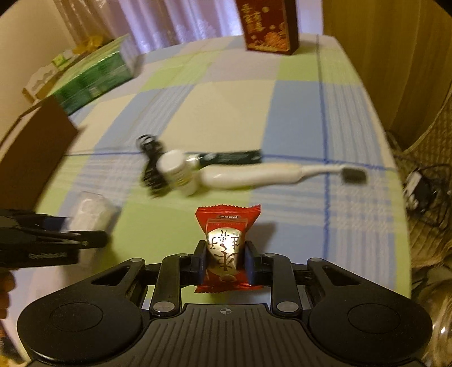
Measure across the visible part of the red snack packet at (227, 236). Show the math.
True span ≈ 5.3 cm
Endpoints: (227, 205), (228, 290)
Apparent span = √((228 − 227)² + (290 − 205)²) = 85 px
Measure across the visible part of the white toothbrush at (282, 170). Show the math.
True span ≈ 2.0 cm
Endpoints: (282, 162), (282, 183)
Apparent span = 183 − 162 = 21 px
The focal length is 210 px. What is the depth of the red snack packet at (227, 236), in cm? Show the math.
Distance = focal length × true span ÷ apparent span = 210 × 5.3 ÷ 85 = 13.1 cm
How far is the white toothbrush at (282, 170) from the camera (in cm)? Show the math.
Distance = focal length × true span ÷ apparent span = 210 × 2.0 ÷ 21 = 20.0 cm
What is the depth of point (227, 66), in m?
0.359
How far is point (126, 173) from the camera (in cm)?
26.3
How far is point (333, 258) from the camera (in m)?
0.157
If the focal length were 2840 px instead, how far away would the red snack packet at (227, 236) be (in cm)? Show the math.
Distance = focal length × true span ÷ apparent span = 2840 × 5.3 ÷ 85 = 177.1 cm
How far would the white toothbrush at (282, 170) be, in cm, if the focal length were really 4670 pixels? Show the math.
Distance = focal length × true span ÷ apparent span = 4670 × 2.0 ÷ 21 = 444.8 cm
